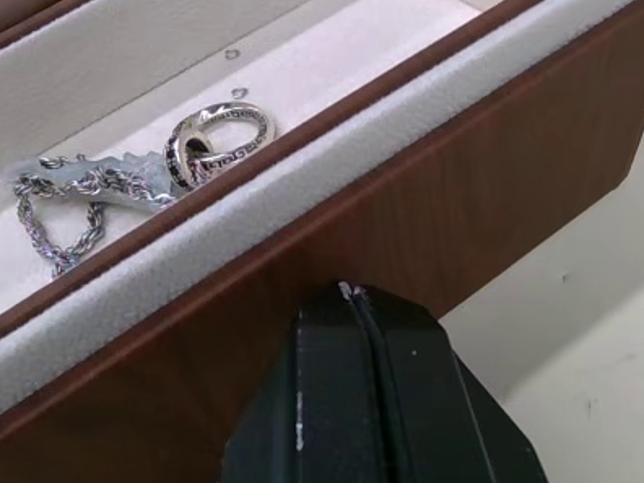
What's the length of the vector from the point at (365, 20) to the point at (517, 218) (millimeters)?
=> Roughly 76 millimeters in a straight line.
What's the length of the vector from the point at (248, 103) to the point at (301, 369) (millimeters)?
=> Roughly 105 millimeters in a straight line.
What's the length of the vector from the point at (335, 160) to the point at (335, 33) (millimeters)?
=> Roughly 94 millimeters in a straight line.
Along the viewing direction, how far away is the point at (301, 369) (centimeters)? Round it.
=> Maybe 7 centimeters.
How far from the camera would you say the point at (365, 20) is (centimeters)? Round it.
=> Estimated at 17 centimeters.
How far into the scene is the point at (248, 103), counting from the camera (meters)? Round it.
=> Maybe 0.16 meters.
